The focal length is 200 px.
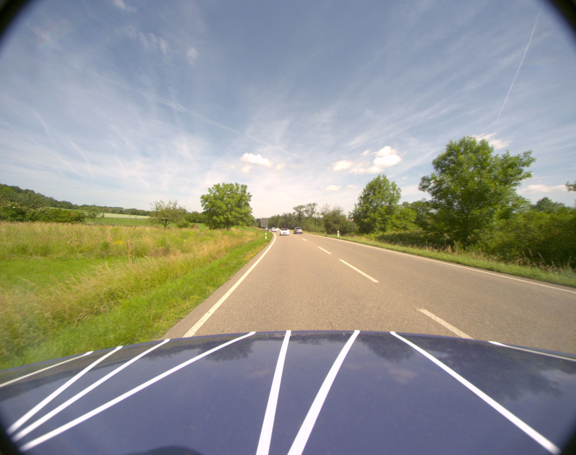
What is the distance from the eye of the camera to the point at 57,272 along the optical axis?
8.86 m

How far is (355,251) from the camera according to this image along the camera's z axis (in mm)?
13103

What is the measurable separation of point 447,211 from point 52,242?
31.5 meters

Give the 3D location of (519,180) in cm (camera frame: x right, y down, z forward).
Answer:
(2011, -432, 1764)

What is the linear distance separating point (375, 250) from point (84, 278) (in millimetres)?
15255

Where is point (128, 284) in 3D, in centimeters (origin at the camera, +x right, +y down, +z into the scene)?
(-450, 155, 566)

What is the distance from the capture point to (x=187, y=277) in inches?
291

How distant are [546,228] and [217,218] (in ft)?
115

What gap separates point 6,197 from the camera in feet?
110

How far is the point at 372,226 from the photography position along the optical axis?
3678 cm

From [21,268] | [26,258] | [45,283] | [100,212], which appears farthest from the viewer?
[100,212]

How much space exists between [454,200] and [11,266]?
95.3ft

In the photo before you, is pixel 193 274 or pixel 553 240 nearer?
pixel 193 274

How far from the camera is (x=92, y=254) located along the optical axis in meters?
11.7

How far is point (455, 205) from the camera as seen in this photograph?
17745mm

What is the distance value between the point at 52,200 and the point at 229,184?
106 ft

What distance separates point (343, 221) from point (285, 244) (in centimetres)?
2597

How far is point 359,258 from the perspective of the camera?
1011cm

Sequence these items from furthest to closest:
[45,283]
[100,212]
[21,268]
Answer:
[100,212] → [21,268] → [45,283]

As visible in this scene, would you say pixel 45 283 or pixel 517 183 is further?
pixel 517 183

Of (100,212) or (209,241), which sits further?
(100,212)

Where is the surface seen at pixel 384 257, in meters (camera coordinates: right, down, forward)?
(4.87, 1.42, 10.33)

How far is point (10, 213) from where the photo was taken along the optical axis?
30.9 meters
